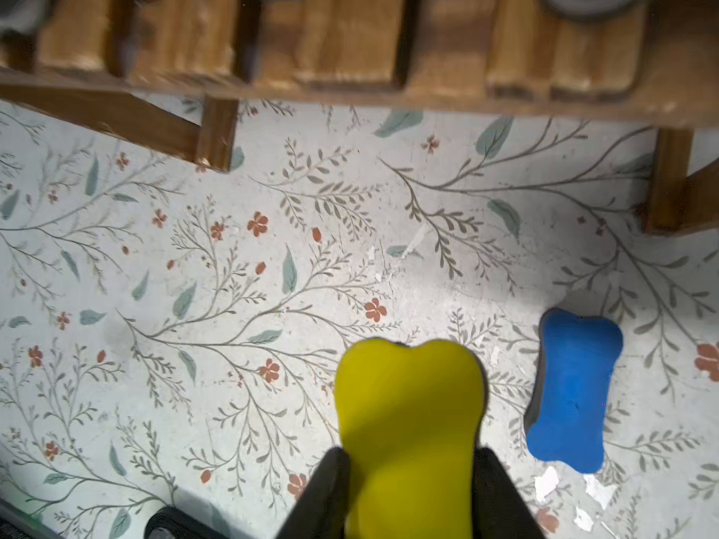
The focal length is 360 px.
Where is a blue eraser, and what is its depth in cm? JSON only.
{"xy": [570, 391], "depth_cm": 17.7}
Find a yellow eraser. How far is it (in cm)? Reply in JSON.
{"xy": [410, 418], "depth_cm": 9.0}
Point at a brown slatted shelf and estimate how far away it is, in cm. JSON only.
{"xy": [349, 60], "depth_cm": 7.0}
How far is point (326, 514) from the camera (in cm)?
7.0
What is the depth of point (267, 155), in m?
0.259
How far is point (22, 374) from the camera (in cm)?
32.6
